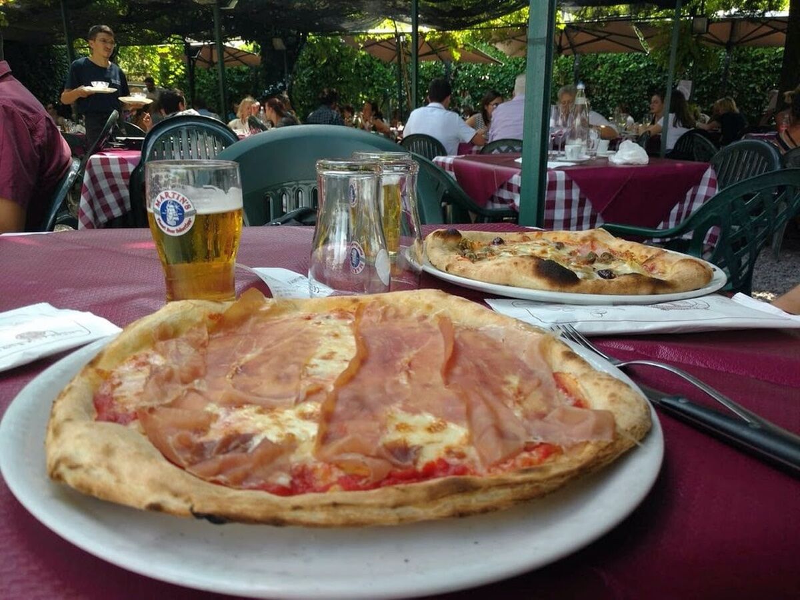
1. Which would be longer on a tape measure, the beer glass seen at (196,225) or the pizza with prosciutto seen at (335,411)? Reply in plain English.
When the beer glass seen at (196,225) is compared to the pizza with prosciutto seen at (335,411), the one with the greater longest dimension is the pizza with prosciutto.
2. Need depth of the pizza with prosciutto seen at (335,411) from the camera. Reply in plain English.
The range from the camera to the pizza with prosciutto seen at (335,411) is 53 cm.
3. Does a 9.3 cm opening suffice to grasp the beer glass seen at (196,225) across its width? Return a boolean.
true
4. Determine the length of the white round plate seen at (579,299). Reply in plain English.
The maximum extent of the white round plate seen at (579,299) is roughly 25 cm.
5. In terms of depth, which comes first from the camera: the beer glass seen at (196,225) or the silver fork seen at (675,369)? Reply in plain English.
Comparing the beer glass seen at (196,225) with the silver fork seen at (675,369), the nearer to the camera is the silver fork.
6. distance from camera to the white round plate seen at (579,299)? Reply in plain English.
The range from the camera to the white round plate seen at (579,299) is 78 cm.
